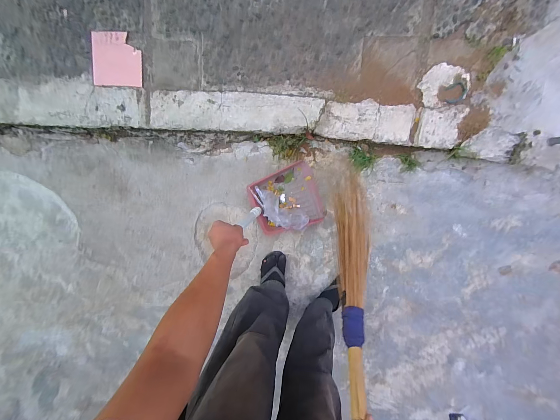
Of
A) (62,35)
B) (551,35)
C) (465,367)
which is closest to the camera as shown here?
(551,35)

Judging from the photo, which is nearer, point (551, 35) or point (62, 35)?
point (551, 35)

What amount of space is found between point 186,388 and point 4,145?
1.568 meters

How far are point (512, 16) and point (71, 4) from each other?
165.3 centimetres

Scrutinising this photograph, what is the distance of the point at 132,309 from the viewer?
48.17 inches

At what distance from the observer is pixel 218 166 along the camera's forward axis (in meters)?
1.087

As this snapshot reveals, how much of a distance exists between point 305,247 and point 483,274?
30.81 inches

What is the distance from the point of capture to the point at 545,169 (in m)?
0.965

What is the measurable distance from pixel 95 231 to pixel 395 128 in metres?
1.391

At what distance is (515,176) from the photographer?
0.992 metres

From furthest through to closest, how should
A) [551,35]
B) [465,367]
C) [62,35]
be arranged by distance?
[465,367] → [62,35] → [551,35]

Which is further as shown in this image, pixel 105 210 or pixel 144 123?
pixel 105 210

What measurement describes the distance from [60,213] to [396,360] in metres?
1.745

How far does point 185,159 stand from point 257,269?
1.944ft

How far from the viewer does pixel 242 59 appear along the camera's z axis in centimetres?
94.2

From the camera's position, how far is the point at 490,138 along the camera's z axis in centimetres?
92.4

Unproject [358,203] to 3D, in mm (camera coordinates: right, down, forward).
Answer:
(220, -19, 693)

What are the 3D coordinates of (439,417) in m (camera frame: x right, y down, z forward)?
(0.771, 1.005, 1.198)

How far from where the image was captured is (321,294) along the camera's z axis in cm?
112.9

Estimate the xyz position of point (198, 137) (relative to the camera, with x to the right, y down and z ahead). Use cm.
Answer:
(-33.8, -30.2, 102.4)

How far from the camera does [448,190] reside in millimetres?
1027

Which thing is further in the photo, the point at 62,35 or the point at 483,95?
the point at 62,35

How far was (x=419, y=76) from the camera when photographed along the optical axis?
914 mm
